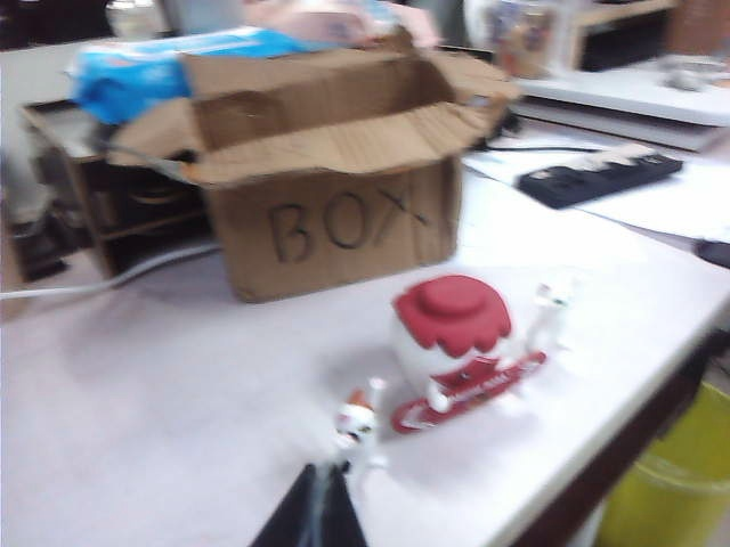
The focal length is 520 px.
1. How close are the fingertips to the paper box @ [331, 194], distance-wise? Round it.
About 30 centimetres
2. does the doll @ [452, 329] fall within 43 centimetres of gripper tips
Yes
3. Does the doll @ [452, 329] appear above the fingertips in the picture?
Yes
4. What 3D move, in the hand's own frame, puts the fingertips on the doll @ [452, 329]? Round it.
5 centimetres right, 7 centimetres down, 15 centimetres forward
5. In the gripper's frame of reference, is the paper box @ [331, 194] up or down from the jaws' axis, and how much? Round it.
5 centimetres down
